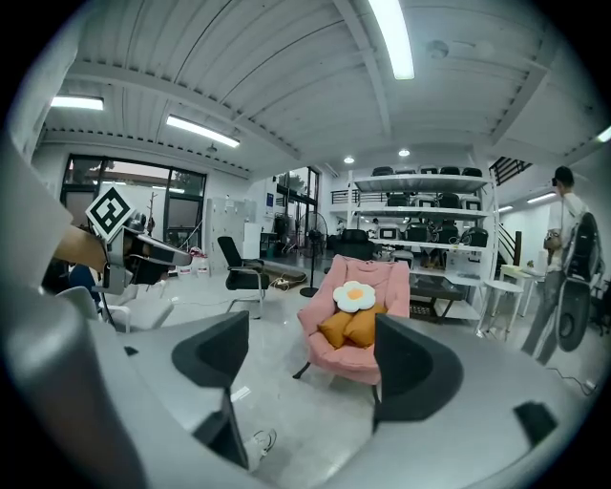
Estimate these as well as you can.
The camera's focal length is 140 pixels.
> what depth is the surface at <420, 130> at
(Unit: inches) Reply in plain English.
The camera is separated from the surface at <420, 130> by 65.7 inches.
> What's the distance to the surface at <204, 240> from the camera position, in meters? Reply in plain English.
The z-distance from the camera to the surface at <204, 240> is 3.340 meters.
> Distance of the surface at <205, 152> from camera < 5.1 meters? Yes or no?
yes
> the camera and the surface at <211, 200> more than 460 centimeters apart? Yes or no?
no
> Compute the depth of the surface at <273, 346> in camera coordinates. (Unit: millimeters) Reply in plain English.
The distance between the lens and the surface at <273, 346> is 1219 millimeters.
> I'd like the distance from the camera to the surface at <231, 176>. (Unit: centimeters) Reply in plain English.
The surface at <231, 176> lies at roughly 384.2 centimeters from the camera.
